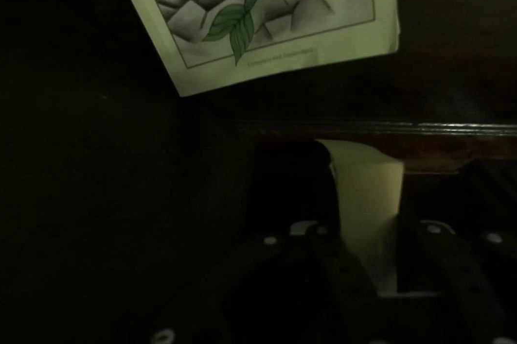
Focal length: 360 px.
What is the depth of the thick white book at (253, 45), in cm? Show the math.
Actual size ≈ 12.6 cm
Opposite edges: (154, 45), (398, 45)
Size in pixels = 398 − 154 = 244 px
Depth = focal length × actual size ÷ size in pixels = 360 × 12.6 ÷ 244 = 18.6 cm
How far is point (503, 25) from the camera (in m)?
0.202
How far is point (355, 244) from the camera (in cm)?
14.4
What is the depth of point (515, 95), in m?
0.226
